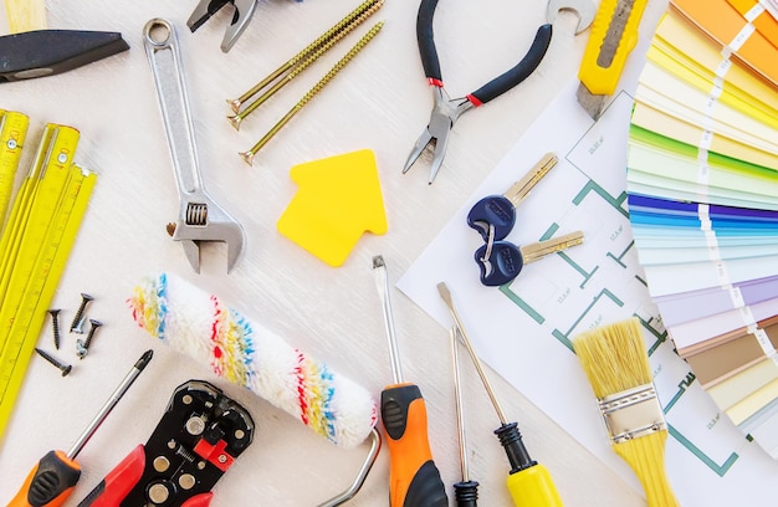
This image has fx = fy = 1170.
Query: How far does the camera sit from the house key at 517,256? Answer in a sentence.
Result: Along the camera's viewing axis, the house key at 517,256 is 68.5 cm out.
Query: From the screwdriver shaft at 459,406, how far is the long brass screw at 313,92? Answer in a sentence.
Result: Measured point to point, the screwdriver shaft at 459,406 and the long brass screw at 313,92 are 20.7 cm apart.
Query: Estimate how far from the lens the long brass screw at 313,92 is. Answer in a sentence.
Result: Relative to the camera, the long brass screw at 313,92 sits at a depth of 70.8 cm.
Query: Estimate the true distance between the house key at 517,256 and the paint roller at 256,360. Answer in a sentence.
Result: The segment joining the house key at 517,256 and the paint roller at 256,360 has a length of 16.3 cm.
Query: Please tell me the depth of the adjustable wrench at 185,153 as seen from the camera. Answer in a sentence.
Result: From where the picture was taken, the adjustable wrench at 185,153 is about 69.9 cm away.
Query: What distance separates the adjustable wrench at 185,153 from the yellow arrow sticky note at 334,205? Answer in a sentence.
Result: A straight line from the adjustable wrench at 185,153 to the yellow arrow sticky note at 334,205 would be 9.4 cm long.
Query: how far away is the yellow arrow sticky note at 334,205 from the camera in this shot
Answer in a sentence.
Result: From the look of it, the yellow arrow sticky note at 334,205 is 70.0 cm from the camera.
